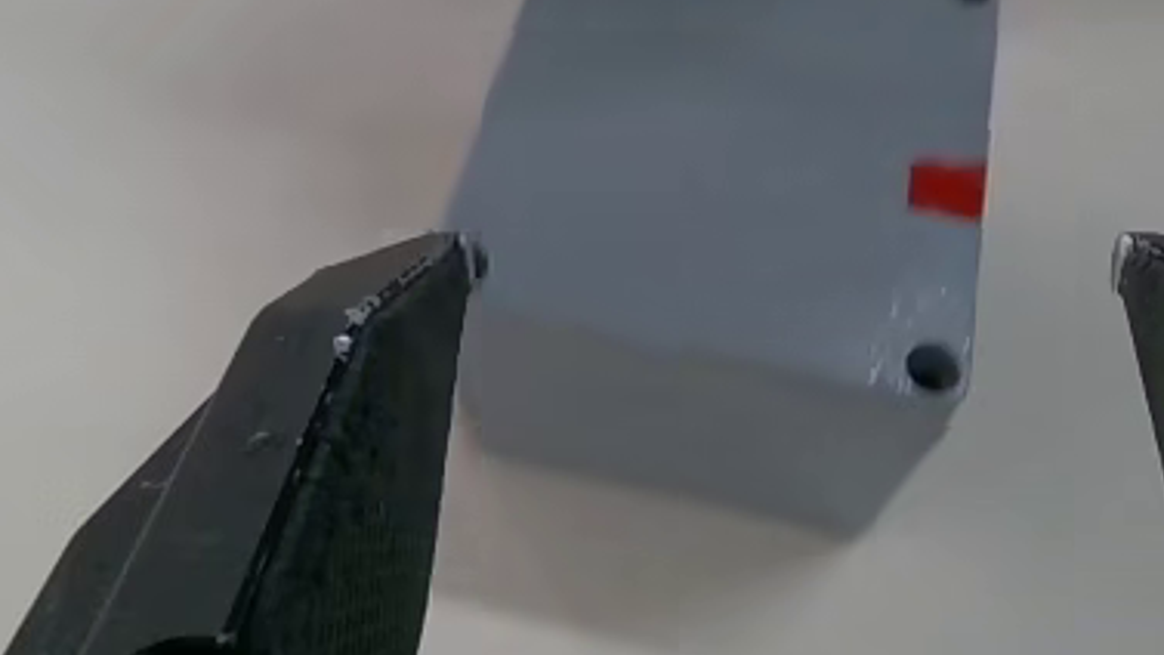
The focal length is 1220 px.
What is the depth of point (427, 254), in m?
0.090
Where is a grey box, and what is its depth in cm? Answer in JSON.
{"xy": [724, 310], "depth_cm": 15.7}
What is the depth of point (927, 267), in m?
0.164
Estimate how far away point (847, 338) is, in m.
0.157
